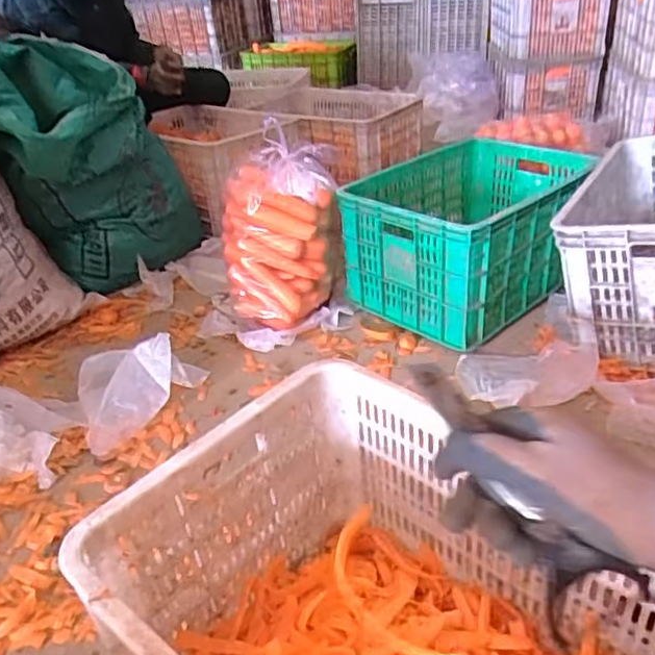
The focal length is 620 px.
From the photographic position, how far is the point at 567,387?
1.001m

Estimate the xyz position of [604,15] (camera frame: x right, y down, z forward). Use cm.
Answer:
(94.4, -106.5, 207.3)

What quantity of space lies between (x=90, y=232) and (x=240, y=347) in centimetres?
46.2

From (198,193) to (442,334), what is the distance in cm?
84.1

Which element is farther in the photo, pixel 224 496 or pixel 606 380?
pixel 606 380

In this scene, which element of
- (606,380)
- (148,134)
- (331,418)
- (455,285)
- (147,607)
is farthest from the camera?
(148,134)

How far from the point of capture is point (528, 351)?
1169 millimetres

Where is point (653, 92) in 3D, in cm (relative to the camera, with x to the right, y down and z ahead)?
(94.7, -68.3, 177.1)

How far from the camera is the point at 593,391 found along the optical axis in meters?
1.024

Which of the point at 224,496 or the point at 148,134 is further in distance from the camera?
the point at 148,134

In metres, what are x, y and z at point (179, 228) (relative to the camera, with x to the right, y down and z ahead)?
(-0.369, -0.248, 1.559)

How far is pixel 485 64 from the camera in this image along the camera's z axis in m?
2.495

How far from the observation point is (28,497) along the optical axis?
97.0cm

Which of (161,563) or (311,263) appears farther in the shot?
(311,263)

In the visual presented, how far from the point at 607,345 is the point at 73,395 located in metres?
0.966

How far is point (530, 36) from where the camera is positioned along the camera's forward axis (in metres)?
2.130

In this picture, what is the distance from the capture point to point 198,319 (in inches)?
54.13

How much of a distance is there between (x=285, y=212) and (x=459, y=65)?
5.597 ft

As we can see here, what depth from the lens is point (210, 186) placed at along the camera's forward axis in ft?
5.439

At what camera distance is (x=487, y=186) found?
5.042 feet

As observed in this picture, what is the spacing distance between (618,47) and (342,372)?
1952 mm

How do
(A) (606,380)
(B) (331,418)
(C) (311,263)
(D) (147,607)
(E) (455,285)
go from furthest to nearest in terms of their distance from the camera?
(C) (311,263) > (E) (455,285) > (A) (606,380) > (B) (331,418) > (D) (147,607)

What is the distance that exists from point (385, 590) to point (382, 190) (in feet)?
2.919
